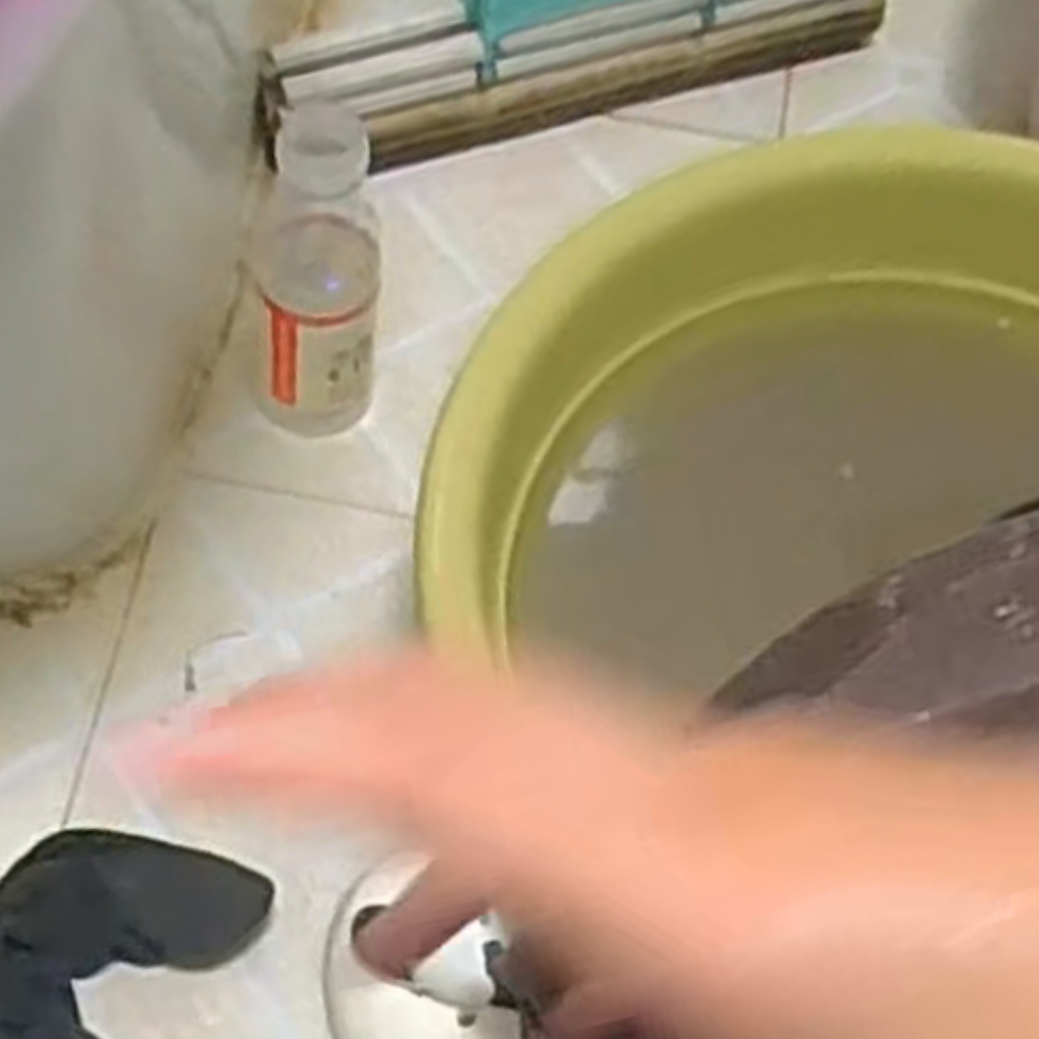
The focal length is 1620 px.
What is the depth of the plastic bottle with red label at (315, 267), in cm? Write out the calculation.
Edges: (315, 100), (315, 437)
Physical size ≈ 16.5 cm
Size in pixels = 437 - 100 = 337 px
Depth = focal length · physical size / size in pixels = 1620 · 16.5 / 337 = 79.3 cm
